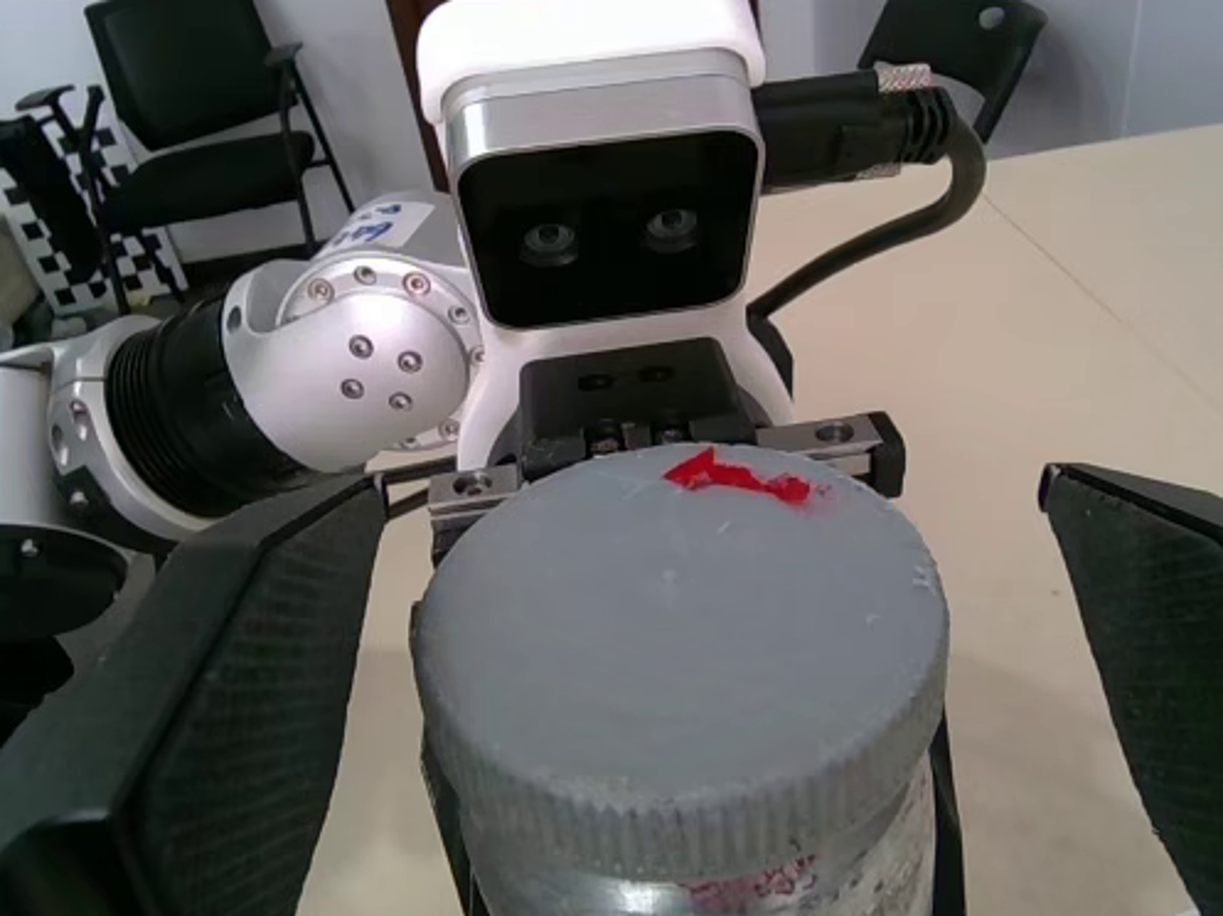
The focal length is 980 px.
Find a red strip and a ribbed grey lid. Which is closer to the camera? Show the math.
Red strip: at (697, 471), depth: about 9.9 cm
Ribbed grey lid: at (675, 680), depth: about 7.9 cm
Compare the depths: 7.9 < 9.9
Closer to the camera: ribbed grey lid
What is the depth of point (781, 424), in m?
0.173
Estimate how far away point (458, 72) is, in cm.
12.8
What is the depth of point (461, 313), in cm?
24.4
